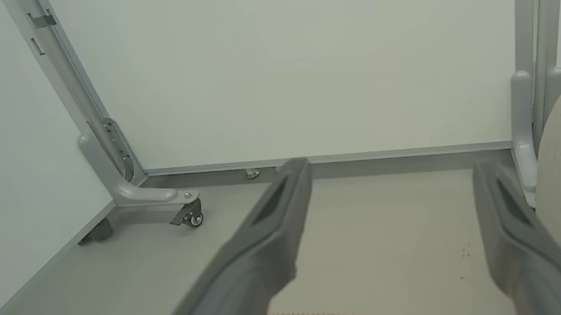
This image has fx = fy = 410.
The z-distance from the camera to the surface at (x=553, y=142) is 0.444 m.
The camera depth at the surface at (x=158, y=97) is 1.021 m.
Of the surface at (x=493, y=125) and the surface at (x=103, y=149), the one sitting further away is the surface at (x=103, y=149).
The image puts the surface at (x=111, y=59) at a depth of 1.002 m.
